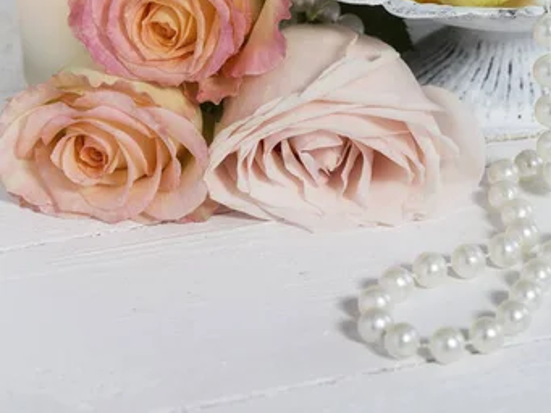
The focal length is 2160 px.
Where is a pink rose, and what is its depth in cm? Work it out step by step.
Location: (341, 139)
Endpoints: (215, 136), (483, 146)
Size in the image = √((483 − 215)² + (146 − 136)²) = 268 px
Physical size ≈ 7.4 cm
Depth = focal length × physical size ÷ size in the image = 2160 × 7.4 ÷ 268 = 59.6 cm
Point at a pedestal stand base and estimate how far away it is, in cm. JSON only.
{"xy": [511, 73], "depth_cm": 66.4}
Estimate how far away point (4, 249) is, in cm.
59.9
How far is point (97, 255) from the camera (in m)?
0.598
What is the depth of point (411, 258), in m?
0.599
